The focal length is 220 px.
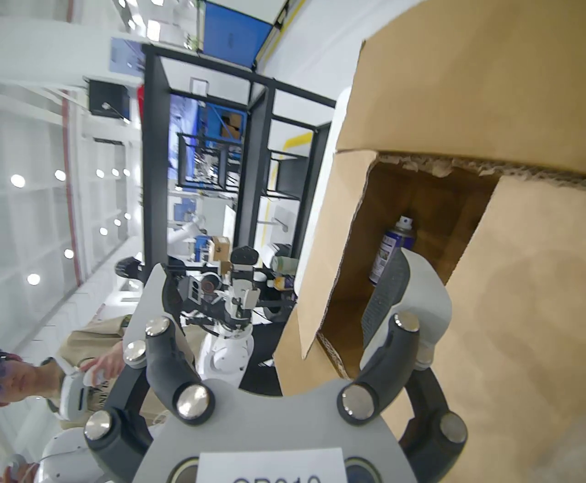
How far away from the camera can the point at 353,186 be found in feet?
0.766

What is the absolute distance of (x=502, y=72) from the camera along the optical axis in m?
0.112

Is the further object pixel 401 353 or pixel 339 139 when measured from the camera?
pixel 339 139

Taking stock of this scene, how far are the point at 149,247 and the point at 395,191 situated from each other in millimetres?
713

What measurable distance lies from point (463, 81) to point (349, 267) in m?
0.265

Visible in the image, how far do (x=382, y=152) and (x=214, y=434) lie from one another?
23.4cm

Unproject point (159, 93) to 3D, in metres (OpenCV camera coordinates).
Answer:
(-0.388, -0.464, 0.659)

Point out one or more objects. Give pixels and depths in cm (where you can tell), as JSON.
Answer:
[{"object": "cardboard box", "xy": [504, 297], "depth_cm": 12.2}, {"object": "blue spray can", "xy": [394, 247]}]

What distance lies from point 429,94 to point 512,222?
0.110 m

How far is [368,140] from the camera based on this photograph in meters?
0.225

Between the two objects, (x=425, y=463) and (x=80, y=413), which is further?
(x=80, y=413)

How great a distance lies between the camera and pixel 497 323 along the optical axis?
12.3 cm

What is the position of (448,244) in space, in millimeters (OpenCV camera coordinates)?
(220, 3, 290)

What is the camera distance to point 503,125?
0.115m

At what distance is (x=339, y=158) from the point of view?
0.275 m

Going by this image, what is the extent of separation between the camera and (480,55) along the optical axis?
4.80 inches

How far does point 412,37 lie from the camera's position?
16.9 centimetres

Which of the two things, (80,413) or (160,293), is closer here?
(160,293)
